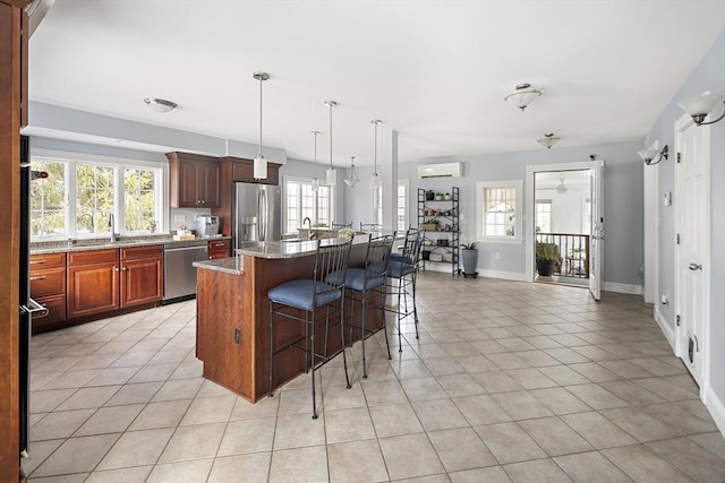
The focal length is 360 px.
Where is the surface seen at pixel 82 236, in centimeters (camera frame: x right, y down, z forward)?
(-364, -6, 468)

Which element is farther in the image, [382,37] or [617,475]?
[382,37]

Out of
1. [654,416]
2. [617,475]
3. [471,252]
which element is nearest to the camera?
[617,475]

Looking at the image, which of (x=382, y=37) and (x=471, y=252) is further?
(x=471, y=252)

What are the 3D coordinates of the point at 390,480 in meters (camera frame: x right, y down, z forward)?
(0.13, 1.16, 1.75)

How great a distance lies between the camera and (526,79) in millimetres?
3234

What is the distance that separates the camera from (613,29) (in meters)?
2.37

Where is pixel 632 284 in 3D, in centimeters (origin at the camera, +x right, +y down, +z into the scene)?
(443, 71, 591)

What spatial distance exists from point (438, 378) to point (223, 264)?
6.22 ft

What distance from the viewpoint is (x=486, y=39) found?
249cm

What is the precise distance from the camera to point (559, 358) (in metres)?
3.26

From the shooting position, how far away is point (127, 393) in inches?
103

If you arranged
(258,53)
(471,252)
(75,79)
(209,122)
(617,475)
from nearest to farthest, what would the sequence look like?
1. (617,475)
2. (258,53)
3. (75,79)
4. (209,122)
5. (471,252)

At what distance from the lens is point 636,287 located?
5871 millimetres

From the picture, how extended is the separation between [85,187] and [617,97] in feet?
21.1

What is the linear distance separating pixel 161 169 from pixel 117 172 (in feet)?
1.90

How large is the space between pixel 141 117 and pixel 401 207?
5407 millimetres

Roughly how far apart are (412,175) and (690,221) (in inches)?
221

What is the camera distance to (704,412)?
7.72ft

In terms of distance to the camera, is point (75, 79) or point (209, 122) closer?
point (75, 79)

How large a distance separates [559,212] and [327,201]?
23.4 ft

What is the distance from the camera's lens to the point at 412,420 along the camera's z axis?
2264mm

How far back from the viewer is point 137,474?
178 centimetres
